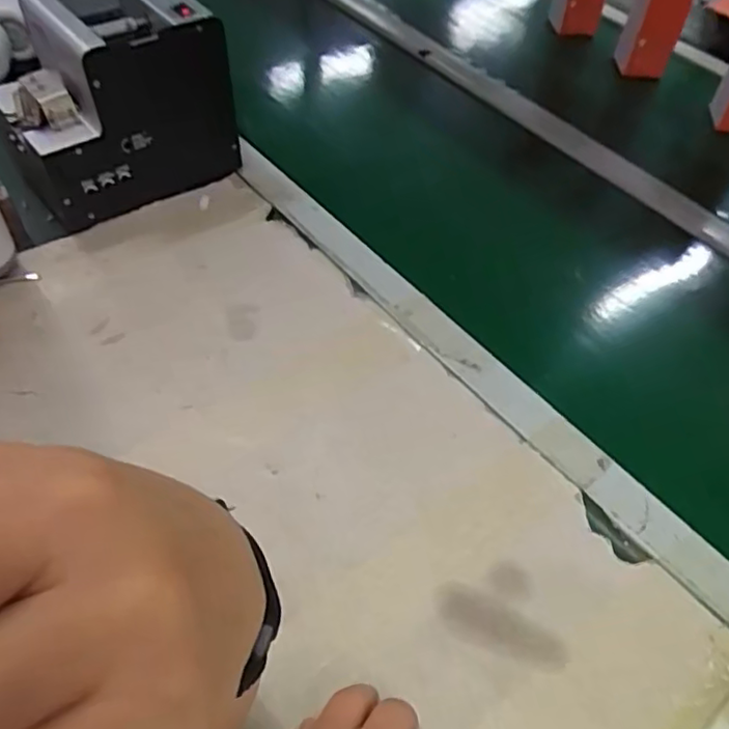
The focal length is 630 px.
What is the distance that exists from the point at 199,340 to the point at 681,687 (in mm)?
428

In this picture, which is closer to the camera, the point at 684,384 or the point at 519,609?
the point at 519,609

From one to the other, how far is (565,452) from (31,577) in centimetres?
42.6

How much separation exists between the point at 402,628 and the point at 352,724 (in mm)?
102

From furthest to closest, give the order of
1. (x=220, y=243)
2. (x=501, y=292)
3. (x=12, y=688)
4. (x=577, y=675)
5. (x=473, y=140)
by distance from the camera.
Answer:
(x=501, y=292) → (x=473, y=140) → (x=220, y=243) → (x=577, y=675) → (x=12, y=688)

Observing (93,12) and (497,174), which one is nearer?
(93,12)

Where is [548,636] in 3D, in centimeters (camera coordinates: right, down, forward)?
(11.6, 17.2, 37.7)

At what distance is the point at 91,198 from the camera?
0.584m

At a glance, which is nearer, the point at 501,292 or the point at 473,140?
the point at 473,140

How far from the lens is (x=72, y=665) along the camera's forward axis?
0.101 meters

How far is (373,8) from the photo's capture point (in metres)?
0.951

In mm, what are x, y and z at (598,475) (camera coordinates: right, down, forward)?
(175, 84, 460)

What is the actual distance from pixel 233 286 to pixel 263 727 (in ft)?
1.194

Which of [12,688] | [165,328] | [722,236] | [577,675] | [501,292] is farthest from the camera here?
[501,292]

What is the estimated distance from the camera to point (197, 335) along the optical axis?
0.535 m

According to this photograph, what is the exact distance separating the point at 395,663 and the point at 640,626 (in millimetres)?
160

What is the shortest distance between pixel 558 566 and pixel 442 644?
98 millimetres

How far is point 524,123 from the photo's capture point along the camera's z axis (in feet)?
2.731

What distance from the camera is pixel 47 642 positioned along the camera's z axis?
0.099m

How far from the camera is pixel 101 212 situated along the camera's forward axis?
598 mm

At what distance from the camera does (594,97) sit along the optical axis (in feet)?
3.176

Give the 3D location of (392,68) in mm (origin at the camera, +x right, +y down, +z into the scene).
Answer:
(40, -394, 921)

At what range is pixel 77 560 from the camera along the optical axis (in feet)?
0.348
